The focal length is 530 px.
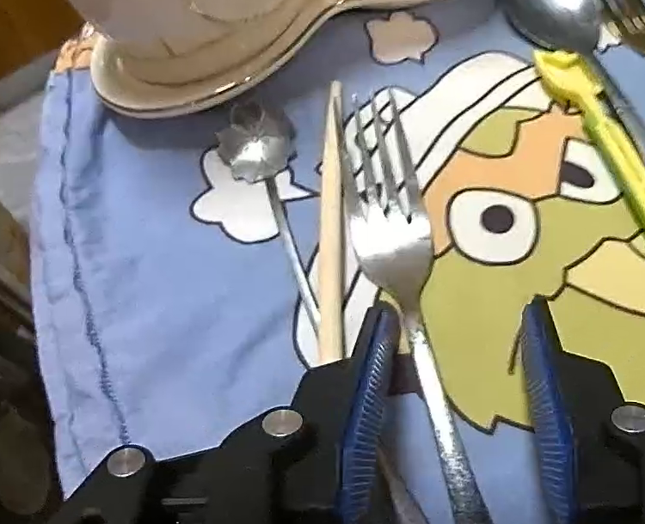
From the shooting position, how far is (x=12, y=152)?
101.1 centimetres

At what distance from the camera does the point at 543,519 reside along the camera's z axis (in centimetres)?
11.2

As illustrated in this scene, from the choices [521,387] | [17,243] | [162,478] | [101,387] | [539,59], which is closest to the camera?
[162,478]

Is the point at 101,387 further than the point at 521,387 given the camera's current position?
Yes

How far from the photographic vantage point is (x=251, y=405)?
0.142m

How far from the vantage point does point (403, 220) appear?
0.158m

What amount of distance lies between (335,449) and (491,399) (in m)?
0.063

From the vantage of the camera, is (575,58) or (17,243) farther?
(17,243)

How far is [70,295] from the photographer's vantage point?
0.164m

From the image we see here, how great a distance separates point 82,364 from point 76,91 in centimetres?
12.5

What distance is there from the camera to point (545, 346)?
3.92 inches

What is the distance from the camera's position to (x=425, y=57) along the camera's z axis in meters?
0.190

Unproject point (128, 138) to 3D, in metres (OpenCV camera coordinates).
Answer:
(-0.079, -0.045, 0.197)

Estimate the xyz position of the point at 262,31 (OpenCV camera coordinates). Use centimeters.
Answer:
(-2.4, -7.8, 17.1)

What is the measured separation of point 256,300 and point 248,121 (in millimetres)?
65

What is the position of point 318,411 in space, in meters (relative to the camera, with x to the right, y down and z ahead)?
(-0.002, 0.026, 0.092)

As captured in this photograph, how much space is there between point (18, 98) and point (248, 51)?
3.867 ft

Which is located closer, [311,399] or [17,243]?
[311,399]

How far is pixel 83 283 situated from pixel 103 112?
0.076 m

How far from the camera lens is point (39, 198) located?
0.186m

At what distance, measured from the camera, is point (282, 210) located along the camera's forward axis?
0.169 m

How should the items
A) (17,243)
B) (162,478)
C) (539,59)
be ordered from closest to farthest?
(162,478) < (539,59) < (17,243)

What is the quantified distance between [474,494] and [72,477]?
0.114m
